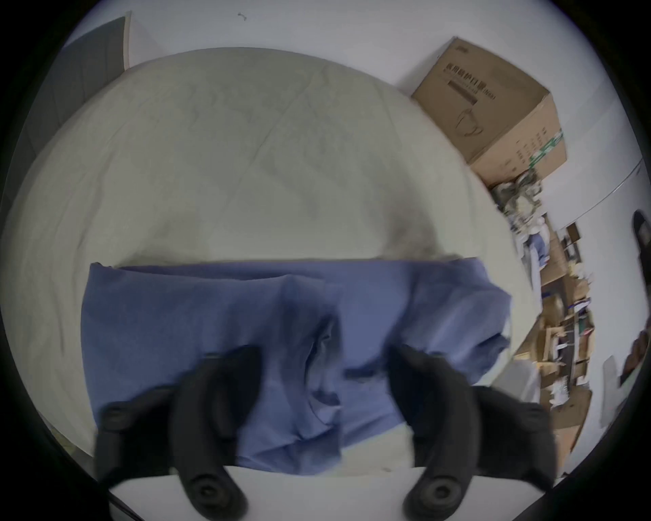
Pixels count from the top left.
How far does point (359, 130) lie from the point of view of this shot? In cm, please. 28 centimeters
What is the distance between the camera and point (301, 172)? In cm, please. 19 centimeters
the camera and point (403, 164) more than 70 centimeters apart? Write 1 for yes and 0 for no. 0
I'd like the distance from the camera to point (188, 227). In cm, please. 13 centimeters
Say the depth of point (265, 161). In cm, please. 18 centimeters
